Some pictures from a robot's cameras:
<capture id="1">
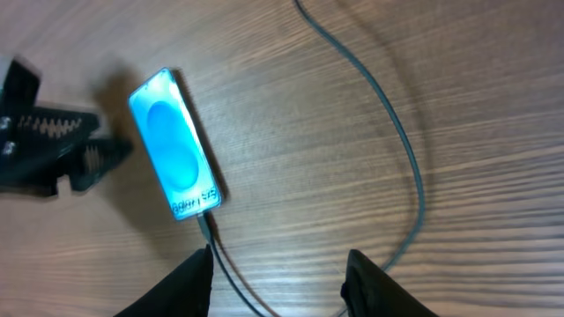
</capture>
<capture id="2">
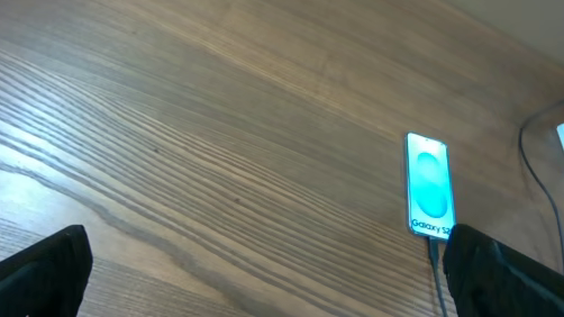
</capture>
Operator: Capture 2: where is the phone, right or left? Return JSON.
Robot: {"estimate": "right"}
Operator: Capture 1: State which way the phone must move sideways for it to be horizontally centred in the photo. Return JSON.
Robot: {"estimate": "right"}
